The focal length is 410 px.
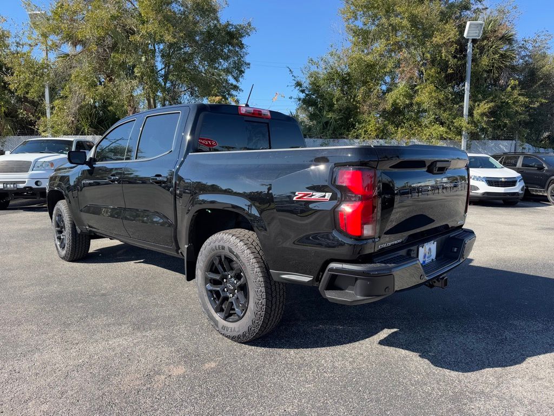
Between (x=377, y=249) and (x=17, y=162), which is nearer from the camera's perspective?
(x=377, y=249)

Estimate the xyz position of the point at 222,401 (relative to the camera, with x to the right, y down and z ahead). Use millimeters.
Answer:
(-328, 1150, 2465)

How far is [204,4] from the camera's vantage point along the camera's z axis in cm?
1716

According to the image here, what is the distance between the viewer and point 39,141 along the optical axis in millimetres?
11133

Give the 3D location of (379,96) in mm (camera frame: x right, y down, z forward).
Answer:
(5264, -5708, 21219)

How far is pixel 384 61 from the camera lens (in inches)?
810

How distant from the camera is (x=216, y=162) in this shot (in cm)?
331

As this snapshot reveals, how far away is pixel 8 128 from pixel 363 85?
18.1m

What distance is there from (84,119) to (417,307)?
63.6 feet

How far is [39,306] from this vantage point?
3.92 m

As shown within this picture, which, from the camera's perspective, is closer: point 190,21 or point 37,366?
point 37,366

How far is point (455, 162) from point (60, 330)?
356 centimetres

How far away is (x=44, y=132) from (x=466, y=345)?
70.9 ft

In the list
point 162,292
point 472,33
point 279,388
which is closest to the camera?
point 279,388

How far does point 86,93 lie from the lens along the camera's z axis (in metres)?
17.8

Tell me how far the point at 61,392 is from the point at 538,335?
11.6ft

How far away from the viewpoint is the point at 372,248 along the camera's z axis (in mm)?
2629

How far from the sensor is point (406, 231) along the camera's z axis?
116 inches

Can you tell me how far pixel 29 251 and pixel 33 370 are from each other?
393 centimetres

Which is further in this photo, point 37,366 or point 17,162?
point 17,162

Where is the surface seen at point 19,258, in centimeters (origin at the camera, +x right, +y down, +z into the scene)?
(-354, 70, 568)

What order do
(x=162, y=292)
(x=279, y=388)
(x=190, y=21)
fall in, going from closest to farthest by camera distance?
(x=279, y=388) < (x=162, y=292) < (x=190, y=21)

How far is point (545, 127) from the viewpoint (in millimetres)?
23484
